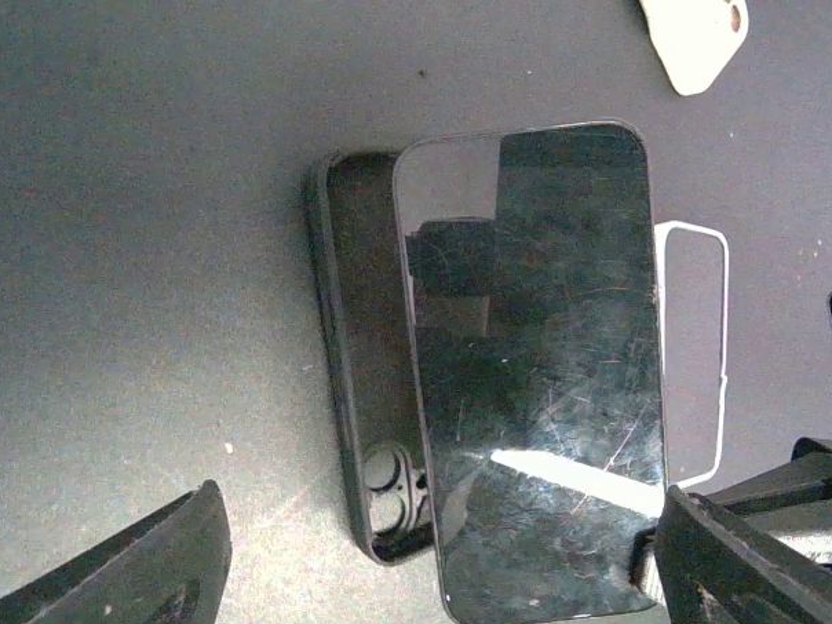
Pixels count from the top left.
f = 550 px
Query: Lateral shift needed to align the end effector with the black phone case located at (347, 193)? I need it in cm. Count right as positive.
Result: -3.4
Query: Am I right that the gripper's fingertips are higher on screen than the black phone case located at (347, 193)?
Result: No
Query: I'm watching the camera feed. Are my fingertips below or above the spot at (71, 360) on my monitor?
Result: Below
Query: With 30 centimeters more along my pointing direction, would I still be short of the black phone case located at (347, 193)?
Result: No
